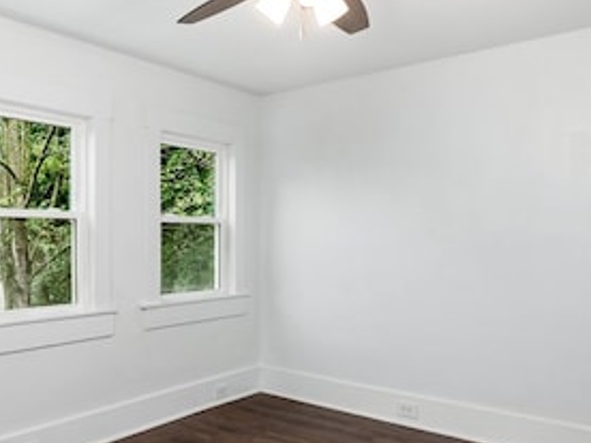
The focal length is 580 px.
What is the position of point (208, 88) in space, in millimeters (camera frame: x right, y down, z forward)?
(-693, -1021, 4374)

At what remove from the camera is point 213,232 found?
465 centimetres

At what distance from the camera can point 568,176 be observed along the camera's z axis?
3676 millimetres

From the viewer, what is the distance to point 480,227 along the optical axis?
3.94 meters

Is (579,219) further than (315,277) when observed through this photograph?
No

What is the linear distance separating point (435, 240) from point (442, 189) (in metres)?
0.35

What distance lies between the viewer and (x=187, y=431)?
3759mm

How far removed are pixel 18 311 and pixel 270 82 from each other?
250cm

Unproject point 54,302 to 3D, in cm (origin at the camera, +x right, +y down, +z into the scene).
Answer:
(-150, 50, 338)

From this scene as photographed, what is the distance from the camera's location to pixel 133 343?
12.3 feet

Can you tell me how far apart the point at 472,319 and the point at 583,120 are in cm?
138

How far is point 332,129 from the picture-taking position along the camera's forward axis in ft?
14.8

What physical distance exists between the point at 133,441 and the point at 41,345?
889 millimetres

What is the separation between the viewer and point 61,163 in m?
3.41

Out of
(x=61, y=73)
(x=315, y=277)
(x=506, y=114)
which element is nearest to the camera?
(x=61, y=73)

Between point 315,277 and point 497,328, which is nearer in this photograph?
point 497,328

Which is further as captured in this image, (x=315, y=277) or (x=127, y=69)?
(x=315, y=277)

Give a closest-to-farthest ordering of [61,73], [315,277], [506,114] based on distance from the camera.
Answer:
[61,73]
[506,114]
[315,277]

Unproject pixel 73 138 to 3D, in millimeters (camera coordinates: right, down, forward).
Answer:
(-1412, -527, 3468)

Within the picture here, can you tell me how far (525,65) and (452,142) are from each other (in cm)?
62

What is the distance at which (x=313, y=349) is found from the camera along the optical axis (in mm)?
4586

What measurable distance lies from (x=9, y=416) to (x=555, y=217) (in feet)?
11.1

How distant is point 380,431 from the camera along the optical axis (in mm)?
3978
